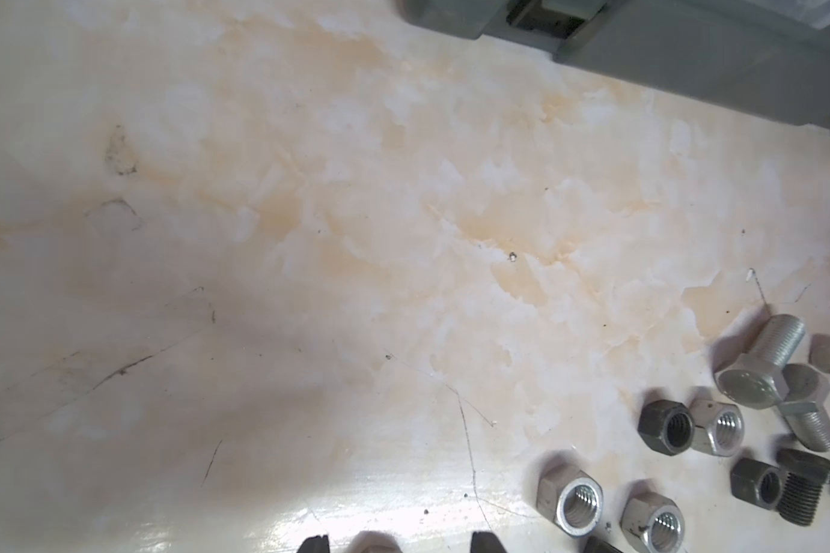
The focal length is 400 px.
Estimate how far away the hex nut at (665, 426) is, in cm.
18.5
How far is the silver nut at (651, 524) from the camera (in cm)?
17.2
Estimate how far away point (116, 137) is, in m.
0.126
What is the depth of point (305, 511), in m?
0.145
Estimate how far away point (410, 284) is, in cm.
15.5
